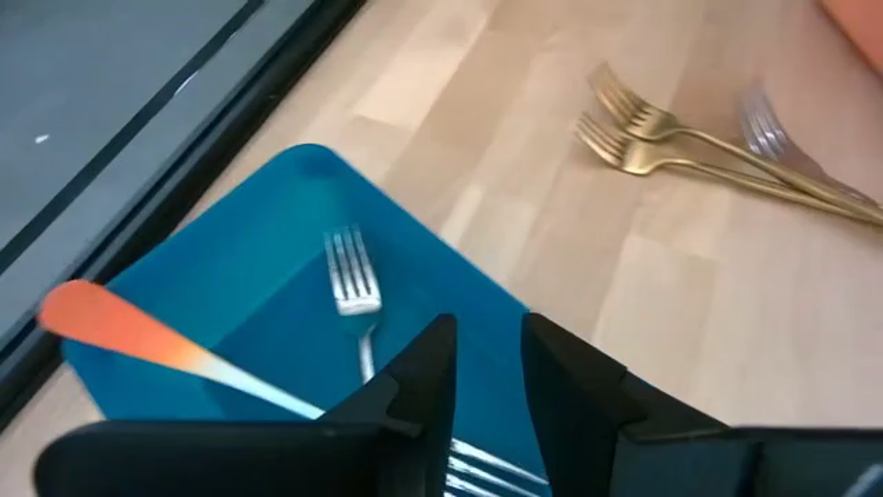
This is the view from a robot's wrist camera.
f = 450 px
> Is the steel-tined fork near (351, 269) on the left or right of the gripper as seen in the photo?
The steel-tined fork near (351, 269)? left.
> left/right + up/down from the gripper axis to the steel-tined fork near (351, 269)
The gripper should go 0.060m left and 0.033m down.
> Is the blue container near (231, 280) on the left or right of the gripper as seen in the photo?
The blue container near (231, 280)? left.
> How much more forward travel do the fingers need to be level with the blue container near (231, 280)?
Around 0.102m forward.
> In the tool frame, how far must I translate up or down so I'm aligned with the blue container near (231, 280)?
Move 0.031m down.
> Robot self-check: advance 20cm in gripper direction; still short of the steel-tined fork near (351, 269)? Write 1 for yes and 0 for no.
0
